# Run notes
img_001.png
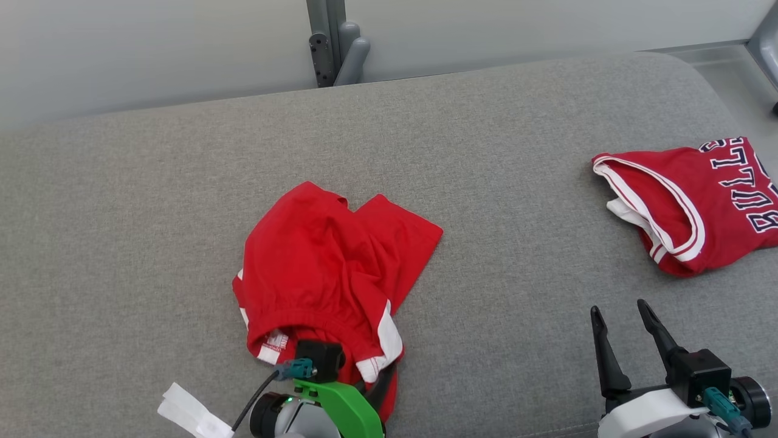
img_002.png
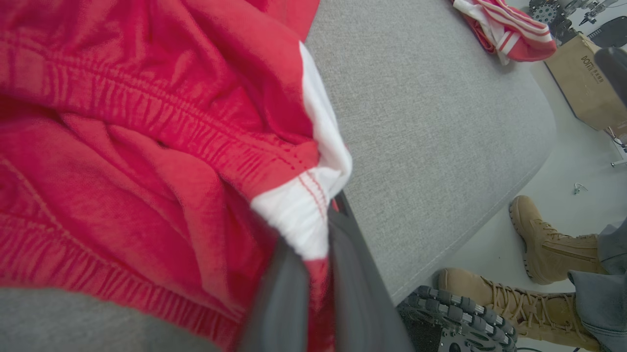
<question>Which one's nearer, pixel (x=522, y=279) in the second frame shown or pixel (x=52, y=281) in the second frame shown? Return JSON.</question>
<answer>{"result": "pixel (x=52, y=281) in the second frame shown"}</answer>
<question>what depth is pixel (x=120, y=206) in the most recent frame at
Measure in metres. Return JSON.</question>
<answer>{"result_m": 0.088}</answer>
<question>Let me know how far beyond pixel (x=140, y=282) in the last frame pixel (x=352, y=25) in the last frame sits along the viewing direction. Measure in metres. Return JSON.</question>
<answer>{"result_m": 0.100}</answer>
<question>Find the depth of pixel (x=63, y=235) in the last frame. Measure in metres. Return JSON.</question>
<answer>{"result_m": 0.079}</answer>
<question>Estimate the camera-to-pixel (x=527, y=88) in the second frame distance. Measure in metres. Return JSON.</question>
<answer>{"result_m": 0.338}</answer>
